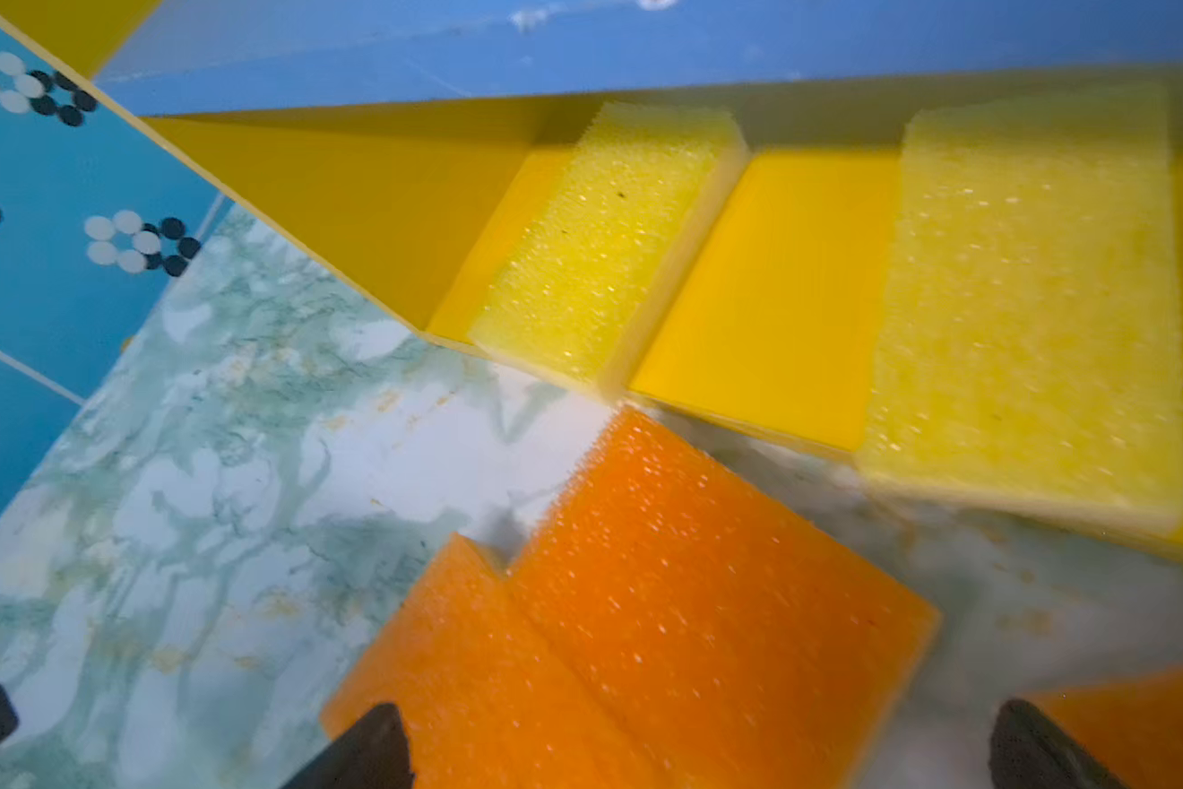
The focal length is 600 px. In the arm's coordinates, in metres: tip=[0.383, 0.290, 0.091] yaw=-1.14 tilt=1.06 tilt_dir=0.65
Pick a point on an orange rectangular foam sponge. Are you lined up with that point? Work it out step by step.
Orange rectangular foam sponge: at (742, 638)
Going straight down, the gripper lands at: (769, 760)
Gap right in the picture ≈ -0.004 m
Gap up in the picture ≈ 0.025 m
Picture right, in the arm's axes = (cos(yaw), sin(yaw)) = (cos(-1.14), sin(-1.14)) = (0.418, -0.909)
Picture up, in the arm's axes = (-sin(yaw), cos(yaw)) = (0.909, 0.418)
Move = gap right × picture right + gap up × picture up = -0.004 × (0.418, -0.909) + 0.025 × (0.909, 0.418) = (0.021, 0.014) m
New position = tip + move = (0.383, 0.290) + (0.021, 0.014) = (0.404, 0.304) m
Distance to move = √(0.021² + 0.014²) = 0.025 m
Lined up (within 0.02 m)? 0.025 ≥ 0.02, so no
